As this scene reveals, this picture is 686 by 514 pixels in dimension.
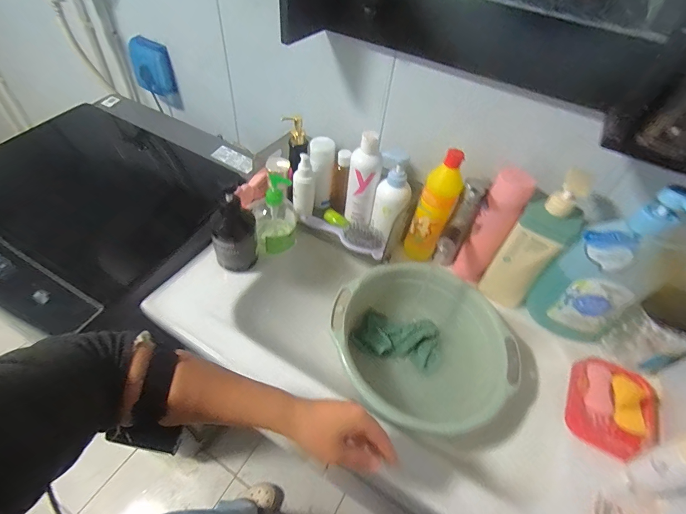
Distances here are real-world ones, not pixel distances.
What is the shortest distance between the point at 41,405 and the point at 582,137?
72.5 cm

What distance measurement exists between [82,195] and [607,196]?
1.431 metres

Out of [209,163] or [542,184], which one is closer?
[542,184]

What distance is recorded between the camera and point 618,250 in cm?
48.2

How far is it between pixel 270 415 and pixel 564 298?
1.578 ft

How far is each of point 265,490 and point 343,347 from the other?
76.5 centimetres

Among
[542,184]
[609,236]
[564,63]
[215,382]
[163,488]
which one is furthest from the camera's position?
[163,488]

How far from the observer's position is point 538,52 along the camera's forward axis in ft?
1.434

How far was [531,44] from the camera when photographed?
43.0 cm

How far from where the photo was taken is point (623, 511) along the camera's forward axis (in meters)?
0.456

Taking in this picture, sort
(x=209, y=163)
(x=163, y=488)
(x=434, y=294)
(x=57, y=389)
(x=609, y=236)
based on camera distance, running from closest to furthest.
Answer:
(x=57, y=389)
(x=609, y=236)
(x=434, y=294)
(x=163, y=488)
(x=209, y=163)

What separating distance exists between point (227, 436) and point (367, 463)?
959mm

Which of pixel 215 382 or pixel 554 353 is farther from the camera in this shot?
pixel 554 353

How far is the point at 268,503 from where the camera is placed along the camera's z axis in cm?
102.8

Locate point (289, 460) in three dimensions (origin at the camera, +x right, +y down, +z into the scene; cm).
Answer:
(-17.4, 65.9, 113.7)

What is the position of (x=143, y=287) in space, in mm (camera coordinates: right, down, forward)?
(-336, 52, 592)

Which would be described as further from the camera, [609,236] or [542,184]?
[542,184]

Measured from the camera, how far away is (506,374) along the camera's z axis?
563mm

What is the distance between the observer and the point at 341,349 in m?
0.562

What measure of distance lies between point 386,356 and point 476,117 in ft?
1.476

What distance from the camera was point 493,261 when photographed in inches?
24.40

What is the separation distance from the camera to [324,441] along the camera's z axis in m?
0.348

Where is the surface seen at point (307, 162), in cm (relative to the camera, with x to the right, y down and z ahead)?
(-6.5, -17.5, 64.8)
